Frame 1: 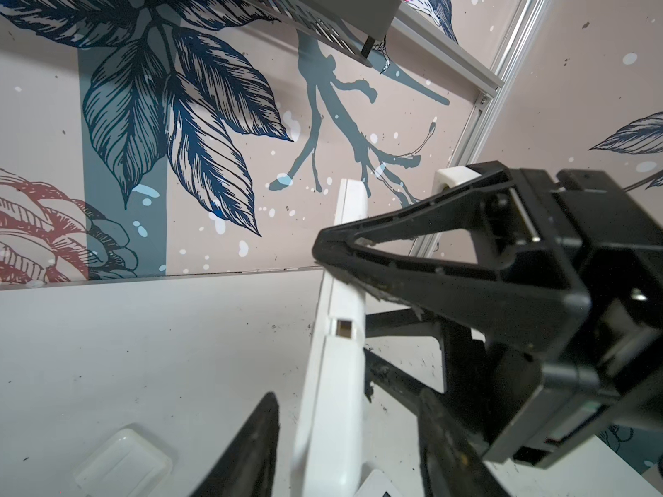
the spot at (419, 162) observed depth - 605 millimetres
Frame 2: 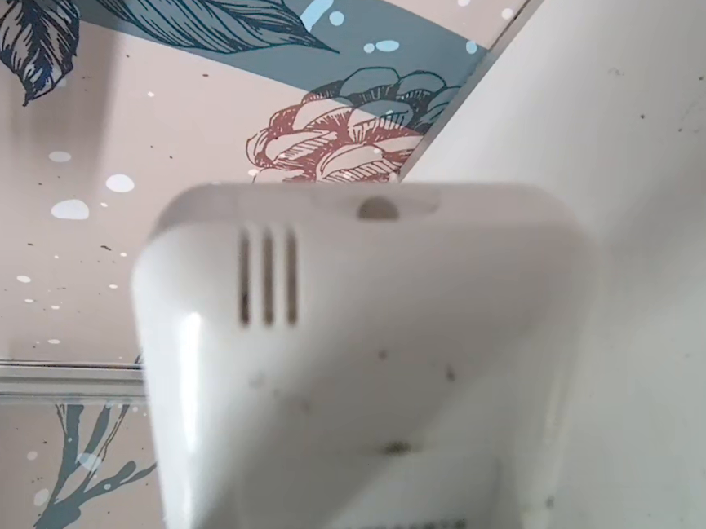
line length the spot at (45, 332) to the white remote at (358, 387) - 731 millimetres
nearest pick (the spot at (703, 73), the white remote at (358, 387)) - The white remote at (358, 387)
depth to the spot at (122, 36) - 366 millimetres
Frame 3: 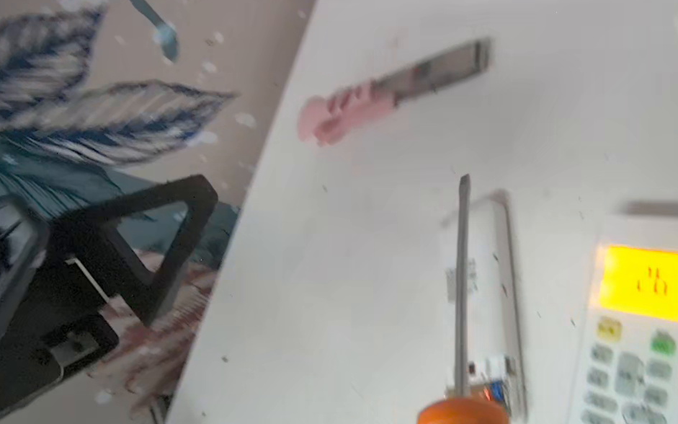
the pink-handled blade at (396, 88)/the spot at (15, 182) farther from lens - The spot at (15, 182)
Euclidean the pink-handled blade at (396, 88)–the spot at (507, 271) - 214 millimetres
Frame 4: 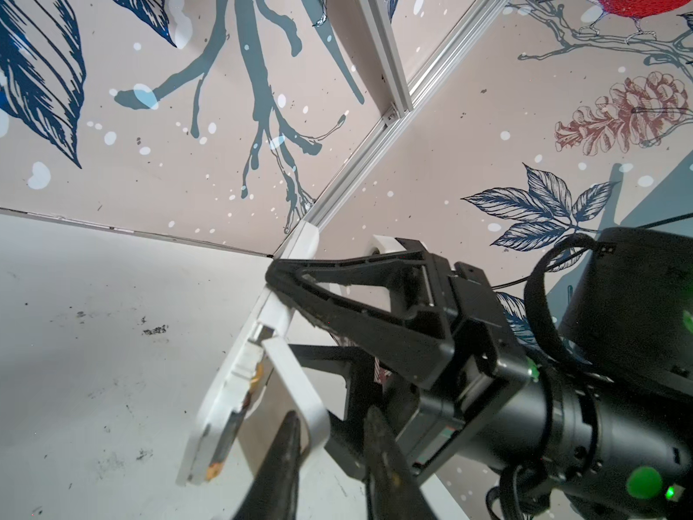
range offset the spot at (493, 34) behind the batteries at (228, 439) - 495 millimetres
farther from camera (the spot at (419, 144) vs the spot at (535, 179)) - The spot at (419, 144)
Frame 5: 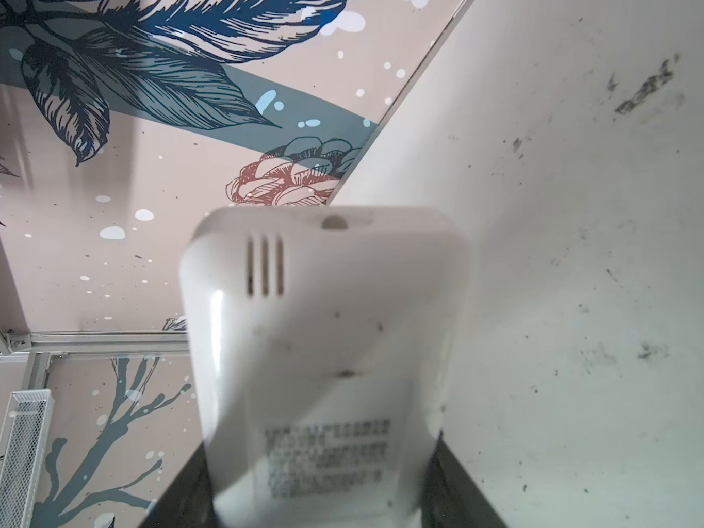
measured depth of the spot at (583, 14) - 199 millimetres
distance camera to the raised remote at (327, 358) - 63 millimetres
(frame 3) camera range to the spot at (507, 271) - 275 millimetres
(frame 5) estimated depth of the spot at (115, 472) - 629 millimetres
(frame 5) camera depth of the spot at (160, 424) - 699 millimetres
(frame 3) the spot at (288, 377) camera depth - 472 millimetres
